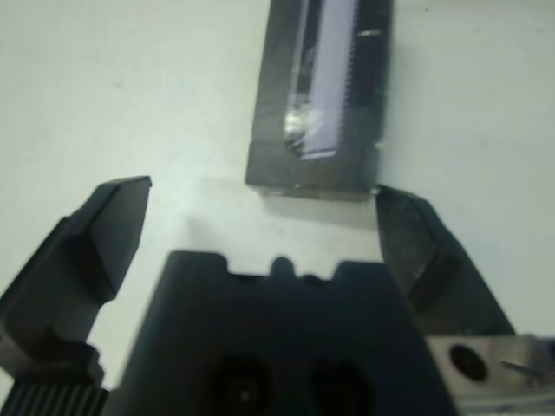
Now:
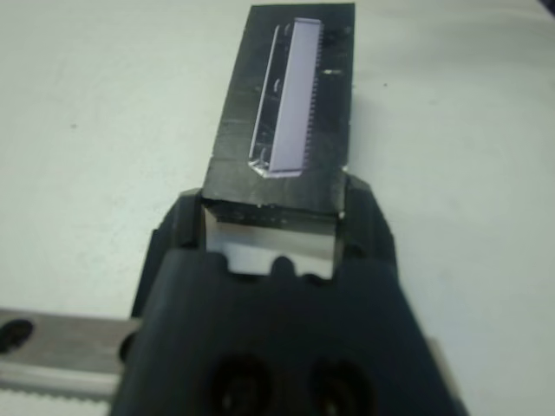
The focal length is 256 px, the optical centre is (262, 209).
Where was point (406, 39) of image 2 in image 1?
out of view
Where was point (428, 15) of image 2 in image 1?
out of view
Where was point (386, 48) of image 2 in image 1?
out of view
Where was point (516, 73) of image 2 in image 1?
out of view
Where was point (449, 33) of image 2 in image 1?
out of view
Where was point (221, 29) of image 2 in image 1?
out of view
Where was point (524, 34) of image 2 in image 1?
out of view
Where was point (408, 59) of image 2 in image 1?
out of view
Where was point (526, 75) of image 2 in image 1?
out of view
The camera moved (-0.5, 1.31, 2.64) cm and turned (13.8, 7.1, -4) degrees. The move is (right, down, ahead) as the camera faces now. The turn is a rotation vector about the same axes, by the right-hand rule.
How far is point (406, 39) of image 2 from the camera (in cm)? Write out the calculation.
Match in image 1: out of view, so can't triangulate
Estimated depth ≈ 22.0 cm
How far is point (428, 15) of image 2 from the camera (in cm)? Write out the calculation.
Match in image 1: out of view, so can't triangulate
Estimated depth ≈ 24.6 cm
